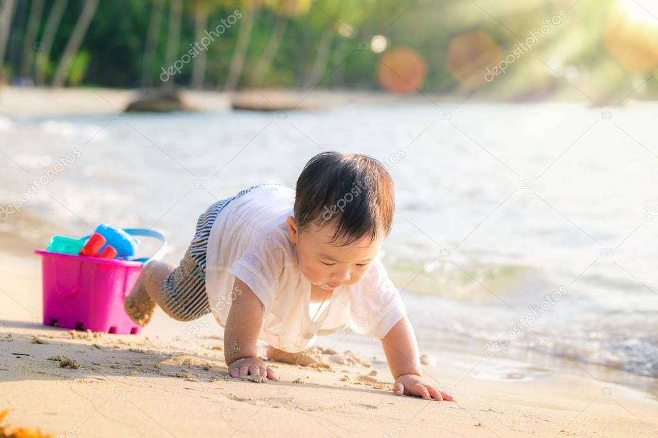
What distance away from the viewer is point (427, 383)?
2.83 m

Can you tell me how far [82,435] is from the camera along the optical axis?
1.90m

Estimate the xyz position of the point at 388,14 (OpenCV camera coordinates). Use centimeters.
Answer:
(425, -1457, 5475)

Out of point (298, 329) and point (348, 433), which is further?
point (298, 329)

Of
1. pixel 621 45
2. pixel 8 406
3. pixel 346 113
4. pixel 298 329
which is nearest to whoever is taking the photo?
pixel 8 406

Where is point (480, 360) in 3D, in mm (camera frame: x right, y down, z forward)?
(749, 700, 3799)

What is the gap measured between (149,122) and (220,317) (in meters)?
20.4

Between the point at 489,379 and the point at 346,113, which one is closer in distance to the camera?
the point at 489,379

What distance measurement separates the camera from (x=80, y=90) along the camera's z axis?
35.7 metres

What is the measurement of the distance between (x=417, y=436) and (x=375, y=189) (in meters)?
0.85

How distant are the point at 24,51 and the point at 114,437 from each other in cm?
3839

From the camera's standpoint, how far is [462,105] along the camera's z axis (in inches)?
1578

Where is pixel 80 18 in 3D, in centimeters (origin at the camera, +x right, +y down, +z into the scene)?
(-1212, -981, 3759)

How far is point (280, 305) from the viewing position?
3014mm

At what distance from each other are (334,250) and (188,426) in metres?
0.86

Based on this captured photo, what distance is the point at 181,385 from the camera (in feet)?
8.02

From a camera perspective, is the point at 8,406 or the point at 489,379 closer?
the point at 8,406

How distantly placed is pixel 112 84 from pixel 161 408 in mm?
41277

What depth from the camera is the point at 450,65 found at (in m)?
55.7

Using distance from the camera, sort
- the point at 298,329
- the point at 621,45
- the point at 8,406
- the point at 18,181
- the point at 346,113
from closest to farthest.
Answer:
1. the point at 8,406
2. the point at 298,329
3. the point at 18,181
4. the point at 346,113
5. the point at 621,45

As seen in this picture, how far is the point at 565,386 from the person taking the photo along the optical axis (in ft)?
11.2

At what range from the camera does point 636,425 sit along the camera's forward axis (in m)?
2.81

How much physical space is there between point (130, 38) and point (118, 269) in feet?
127
